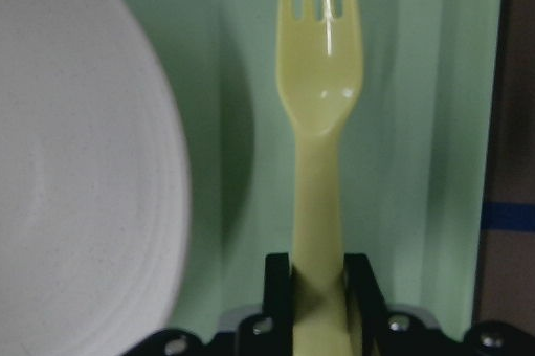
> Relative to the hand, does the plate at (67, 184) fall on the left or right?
Easy: left.
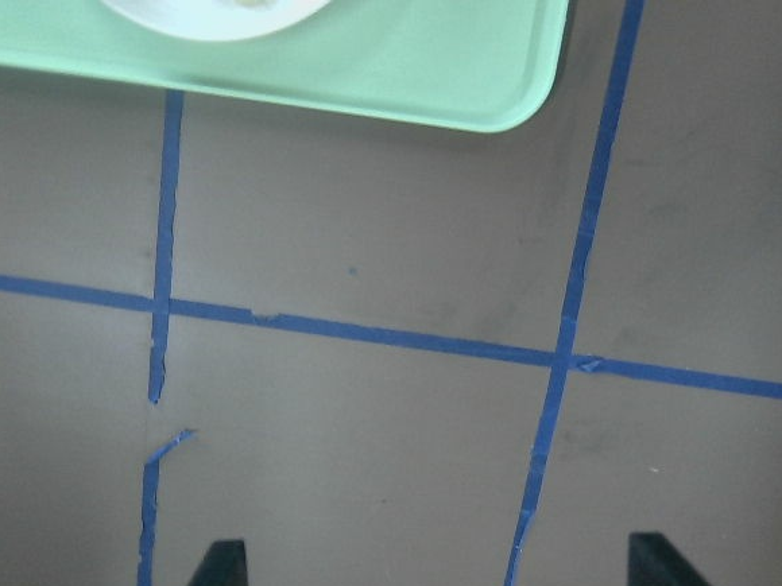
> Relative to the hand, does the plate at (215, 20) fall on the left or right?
Easy: left.
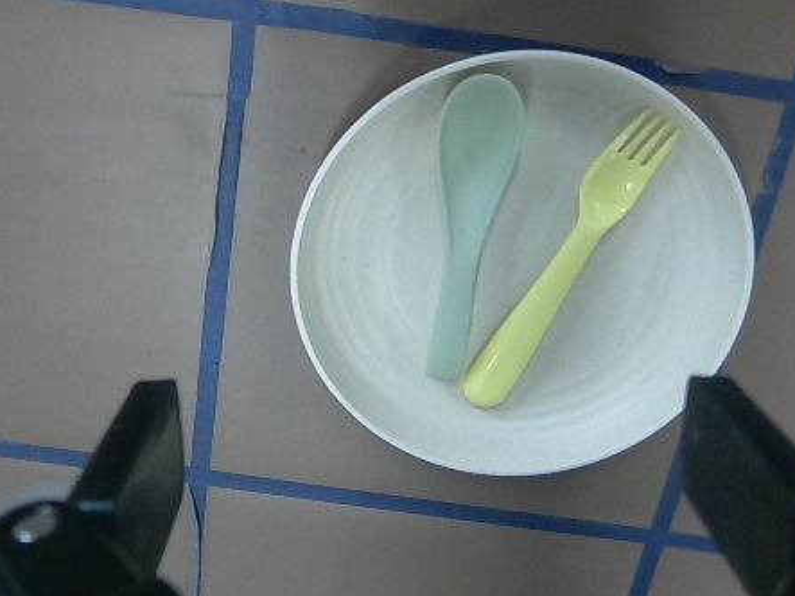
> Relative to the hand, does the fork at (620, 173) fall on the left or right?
Easy: right.
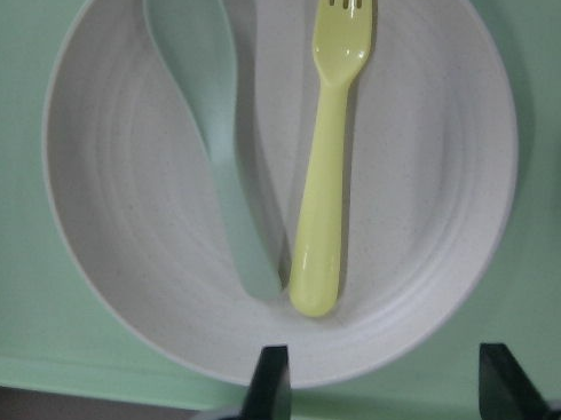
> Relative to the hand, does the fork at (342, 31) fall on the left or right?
Easy: left.
